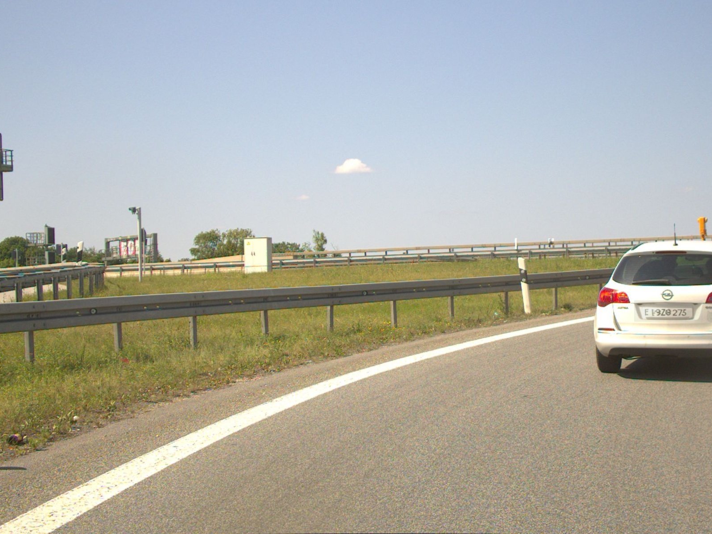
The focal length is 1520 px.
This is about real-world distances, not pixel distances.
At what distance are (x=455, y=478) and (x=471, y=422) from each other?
3034 millimetres

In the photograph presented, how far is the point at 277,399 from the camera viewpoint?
1451 centimetres

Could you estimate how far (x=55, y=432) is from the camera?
38.9 ft

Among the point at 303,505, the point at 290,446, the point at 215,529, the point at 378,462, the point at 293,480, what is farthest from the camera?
the point at 290,446

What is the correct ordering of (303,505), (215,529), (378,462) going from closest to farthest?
(215,529), (303,505), (378,462)

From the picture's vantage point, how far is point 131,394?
14.8 meters

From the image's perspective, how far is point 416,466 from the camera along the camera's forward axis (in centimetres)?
1053

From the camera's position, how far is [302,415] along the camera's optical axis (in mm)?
13359

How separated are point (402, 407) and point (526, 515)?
17.2ft

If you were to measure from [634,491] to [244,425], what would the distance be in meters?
4.00

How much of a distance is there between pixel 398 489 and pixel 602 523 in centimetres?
155

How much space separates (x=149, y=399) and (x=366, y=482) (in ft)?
16.0

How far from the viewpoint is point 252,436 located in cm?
1190

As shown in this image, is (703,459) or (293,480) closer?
(293,480)

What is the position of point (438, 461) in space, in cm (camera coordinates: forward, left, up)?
(1073, -58, -136)

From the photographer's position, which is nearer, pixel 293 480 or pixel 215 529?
pixel 215 529

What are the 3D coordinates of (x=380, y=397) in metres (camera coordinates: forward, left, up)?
(14.87, -0.24, -1.26)

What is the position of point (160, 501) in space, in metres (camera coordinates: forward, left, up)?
(9.01, 1.15, -1.37)

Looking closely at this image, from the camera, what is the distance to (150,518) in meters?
8.43

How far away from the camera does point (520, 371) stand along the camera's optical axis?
17586 millimetres

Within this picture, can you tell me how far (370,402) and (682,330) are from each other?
342cm

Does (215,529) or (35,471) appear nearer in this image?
(215,529)

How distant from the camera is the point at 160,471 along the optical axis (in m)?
10.2
